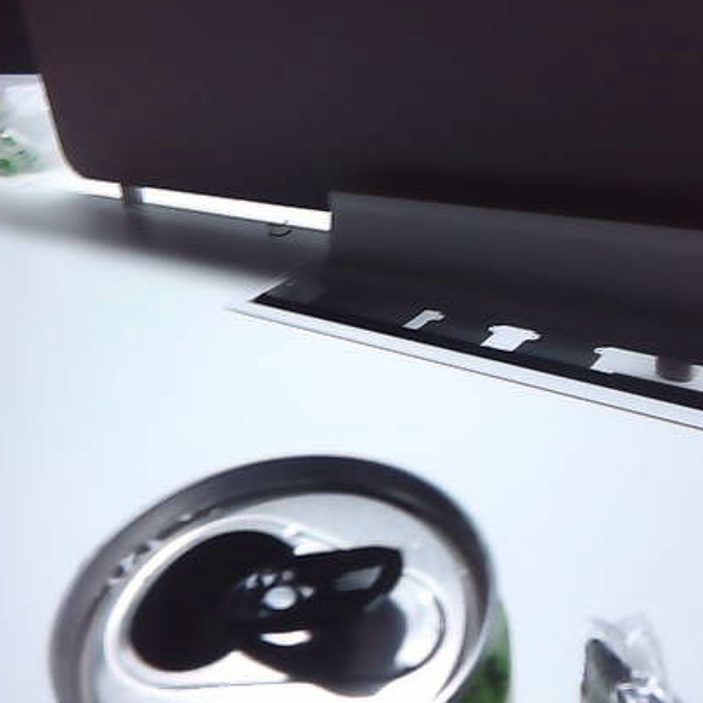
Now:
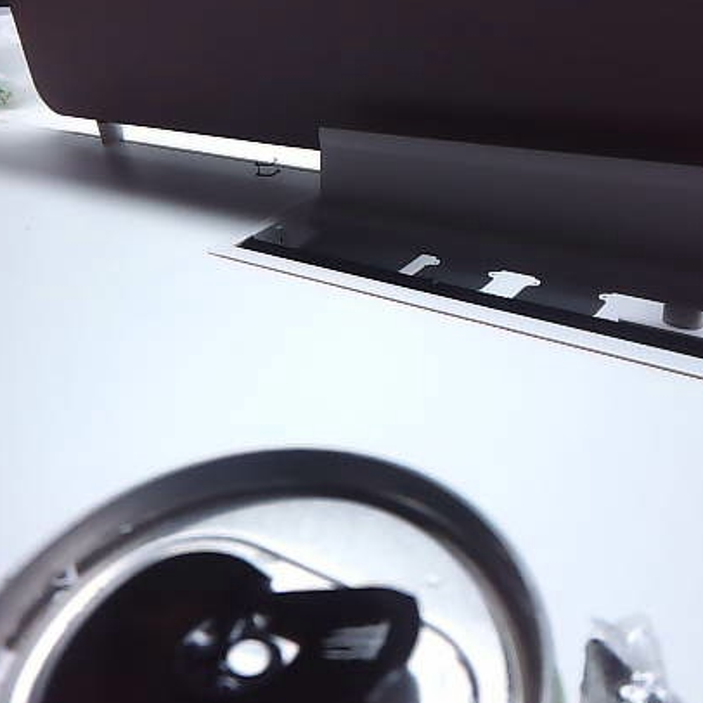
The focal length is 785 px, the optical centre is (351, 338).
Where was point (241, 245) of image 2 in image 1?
[254, 300]
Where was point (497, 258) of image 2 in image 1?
[498, 313]
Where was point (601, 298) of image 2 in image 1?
[596, 352]
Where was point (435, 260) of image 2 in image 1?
[438, 315]
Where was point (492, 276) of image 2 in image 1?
[493, 330]
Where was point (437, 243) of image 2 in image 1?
[439, 299]
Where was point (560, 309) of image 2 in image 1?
[558, 361]
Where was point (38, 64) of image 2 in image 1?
[65, 131]
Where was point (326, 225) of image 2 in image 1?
[335, 282]
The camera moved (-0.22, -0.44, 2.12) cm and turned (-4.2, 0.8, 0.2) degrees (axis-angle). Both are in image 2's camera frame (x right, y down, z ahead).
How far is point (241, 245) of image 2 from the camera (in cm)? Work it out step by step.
Match in image 1: (254, 300)
Lens distortion: small
Without the rotation = (254, 300) rotated by (4.2, -0.8, -0.2) degrees = (242, 242)
Parallax in y = 242 - 245 = -3 px, too small to triangulate
Depth ≈ 51.8 cm
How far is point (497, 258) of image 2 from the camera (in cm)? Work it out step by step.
Match in image 1: (498, 313)
Lens distortion: small
Without the rotation = (498, 313) rotated by (4.2, -0.8, -0.2) degrees = (487, 255)
Parallax in x = 487 - 497 = -10 px
Pixels from centre = 487 - 351 = 136 px
Depth = (focal length · move right - pixels from centre · move ahead) / parallax = (785 · (-0.22) - 136 · 2.12) / (-10) = (-172.7 - 288.32) / (-10) = -461.02 / (-10) = 46.1 cm
